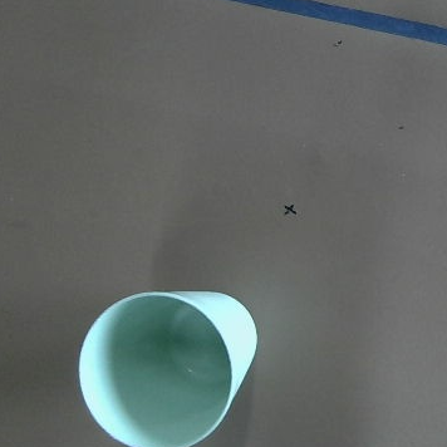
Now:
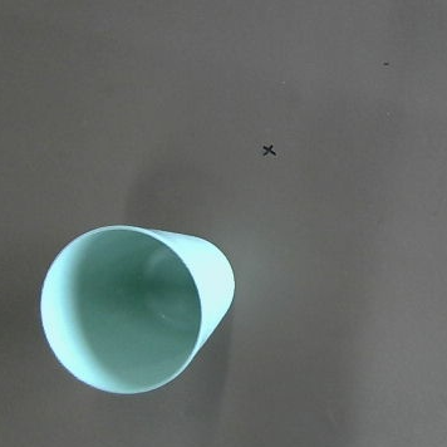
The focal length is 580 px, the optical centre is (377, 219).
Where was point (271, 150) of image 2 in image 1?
[292, 209]
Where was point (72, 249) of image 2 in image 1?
[108, 314]
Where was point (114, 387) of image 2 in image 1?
[148, 446]
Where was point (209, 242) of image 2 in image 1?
[233, 299]
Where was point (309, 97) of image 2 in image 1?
[328, 159]
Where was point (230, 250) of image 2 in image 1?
[252, 304]
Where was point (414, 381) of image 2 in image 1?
[430, 431]
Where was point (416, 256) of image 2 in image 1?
[431, 311]
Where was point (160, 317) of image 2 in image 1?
[185, 370]
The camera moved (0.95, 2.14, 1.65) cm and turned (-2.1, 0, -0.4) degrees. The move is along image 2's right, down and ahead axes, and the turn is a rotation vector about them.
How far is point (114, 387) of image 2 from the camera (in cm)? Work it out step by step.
Match in image 1: (148, 446)
Lens distortion: small
Without the rotation = (148, 446) rotated by (2.1, 0, 0.4) degrees = (150, 420)
Disparity in x = 150 − 114 = 36 px
Pixels from centre = 150 − 377 = -227 px
Depth = (focal length × move right − pixels from centre × move ahead) / disparity = (580 × 0.95 − (-227) × 1.65) / 36 = (551 − (-374.55)) / 36 = 925.55 / 36 = 25.7 cm
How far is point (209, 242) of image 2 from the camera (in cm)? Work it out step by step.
Match in image 1: (233, 299)
Lens distortion: small
Without the rotation = (233, 299) rotated by (2.1, 0, 0.4) degrees = (233, 276)
Disparity in y = 276 − 242 = 34 px
Pixels from centre = 276 − 219 = 57 px
Depth = (focal length × move down − pixels from centre × move ahead) / disparity = (580 × 2.14 − 57 × 1.65) / 34 = (1241.2 − 94.05) / 34 = 1147.15 / 34 = 33.7 cm
